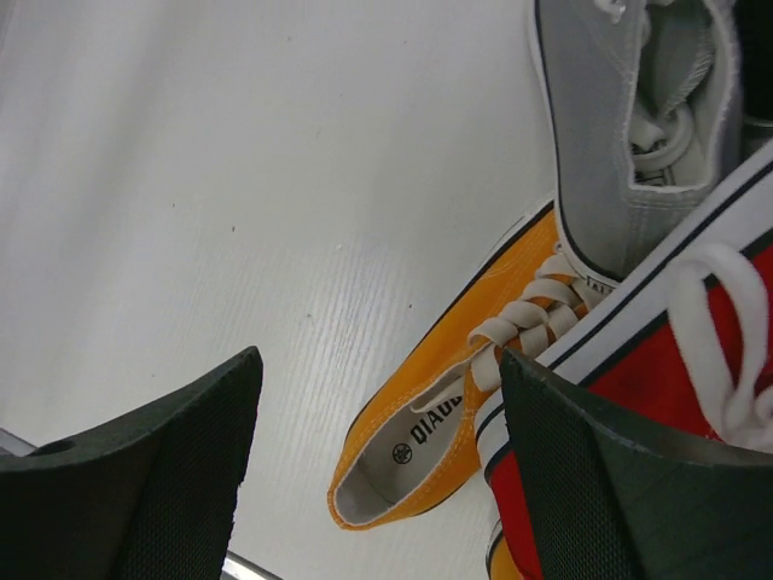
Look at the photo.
Which of the image's two halves, right or left, should you print if you want the red shoe at [676, 387] out of the print?
left
If a tool must reach the grey shoe at [615, 157] from the side facing the orange shoe at [447, 417], is that right or left, from the camera's view?
left
Suppose the photo is turned upside down. Does the orange shoe at [447, 417] end up nearer the bottom than the grey shoe at [615, 157]?
no
Which side of the red shoe at [676, 387], right or left from the camera's view, is nearer to the orange shoe at [447, 417] for a hand to reach in?
left
Treating the picture as a map oriented with south at the top, which is further south: the red shoe at [676, 387] or the grey shoe at [615, 157]?
the grey shoe
Gripper shoves the grey shoe at [615, 157] sideways, camera view: which way does it go, right or left?
right
